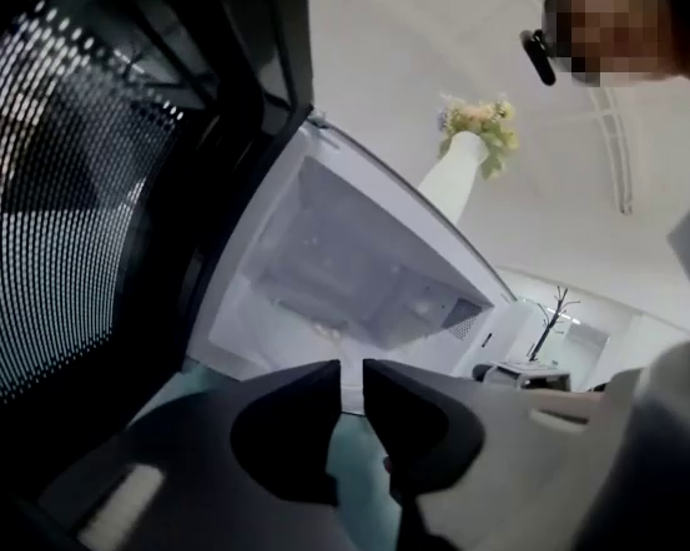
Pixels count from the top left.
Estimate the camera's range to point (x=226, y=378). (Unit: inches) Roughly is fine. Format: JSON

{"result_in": 6}

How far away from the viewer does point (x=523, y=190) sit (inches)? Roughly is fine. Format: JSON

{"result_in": 86}

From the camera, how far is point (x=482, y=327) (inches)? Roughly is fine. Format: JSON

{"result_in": 8}

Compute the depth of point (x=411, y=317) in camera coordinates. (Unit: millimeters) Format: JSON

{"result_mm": 338}

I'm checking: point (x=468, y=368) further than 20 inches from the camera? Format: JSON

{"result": false}

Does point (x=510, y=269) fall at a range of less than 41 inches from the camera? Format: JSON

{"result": false}

